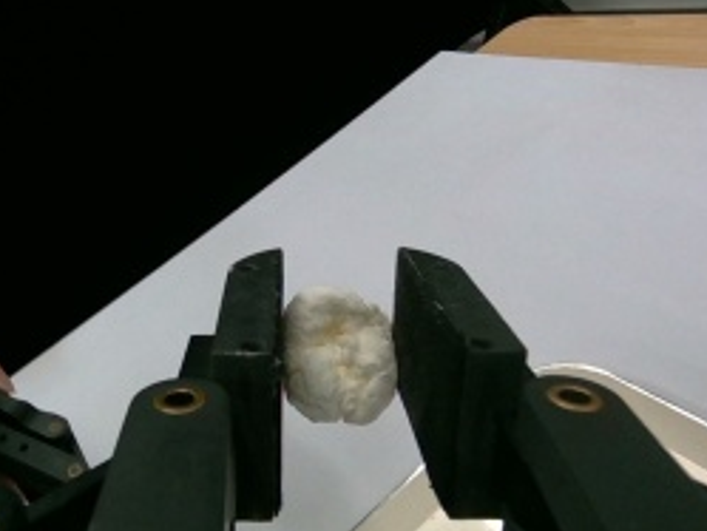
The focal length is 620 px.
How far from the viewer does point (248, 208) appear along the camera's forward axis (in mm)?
518

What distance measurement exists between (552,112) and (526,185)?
0.084m

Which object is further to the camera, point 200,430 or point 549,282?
point 549,282

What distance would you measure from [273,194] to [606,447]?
473 millimetres

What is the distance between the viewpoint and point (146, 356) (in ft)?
1.344

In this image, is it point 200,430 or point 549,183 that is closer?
point 200,430

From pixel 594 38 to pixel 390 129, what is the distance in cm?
17.3

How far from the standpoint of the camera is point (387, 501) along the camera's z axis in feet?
0.796

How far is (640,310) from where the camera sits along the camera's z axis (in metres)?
0.283

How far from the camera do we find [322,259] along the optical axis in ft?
1.359

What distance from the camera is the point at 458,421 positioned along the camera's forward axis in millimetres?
77

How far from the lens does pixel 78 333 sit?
1.559ft

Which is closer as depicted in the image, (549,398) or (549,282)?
(549,398)

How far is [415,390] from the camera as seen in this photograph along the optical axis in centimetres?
8.9

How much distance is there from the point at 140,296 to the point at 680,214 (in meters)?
0.369

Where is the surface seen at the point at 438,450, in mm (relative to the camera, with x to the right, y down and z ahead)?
(11, 24, 83)

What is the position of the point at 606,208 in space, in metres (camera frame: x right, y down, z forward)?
(0.133, -0.030, 0.342)

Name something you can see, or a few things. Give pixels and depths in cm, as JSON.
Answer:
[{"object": "round white puffy ball", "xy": [336, 353], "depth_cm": 8.7}]
